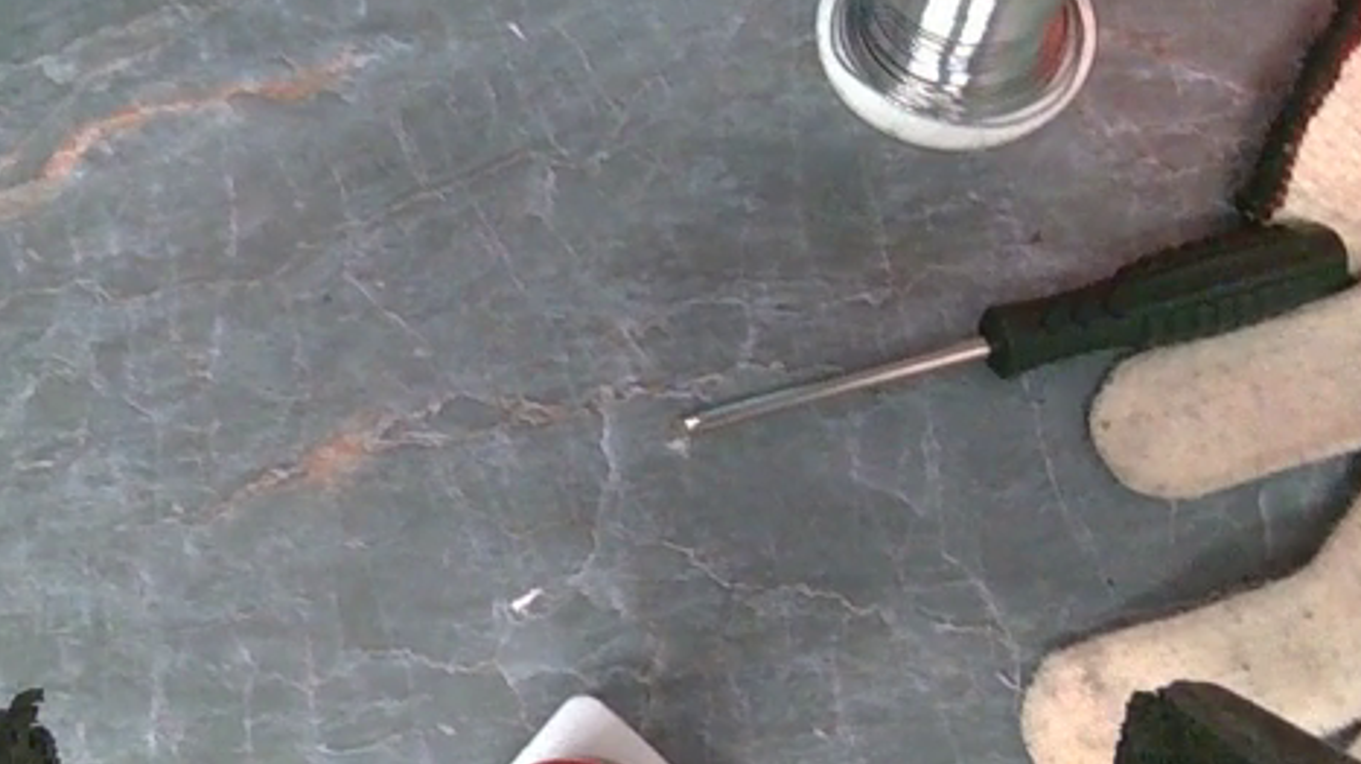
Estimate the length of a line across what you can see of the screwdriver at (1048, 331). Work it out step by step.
True size ≈ 13.7 cm
Endpoints: (695, 433), (1345, 247)
Apparent size = √((1345 - 695)² + (433 - 247)²) = 676 px
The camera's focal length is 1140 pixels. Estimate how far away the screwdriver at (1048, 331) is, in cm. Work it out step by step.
Distance from the camera = focal length × true size / apparent size = 1140 × 13.7 / 676 = 23.1 cm
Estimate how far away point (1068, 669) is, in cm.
22.0
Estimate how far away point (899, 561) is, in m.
0.24
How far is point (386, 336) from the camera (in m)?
0.27
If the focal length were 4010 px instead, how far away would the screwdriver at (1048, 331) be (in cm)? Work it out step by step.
Distance from the camera = focal length × true size / apparent size = 4010 × 13.7 / 676 = 81.3 cm
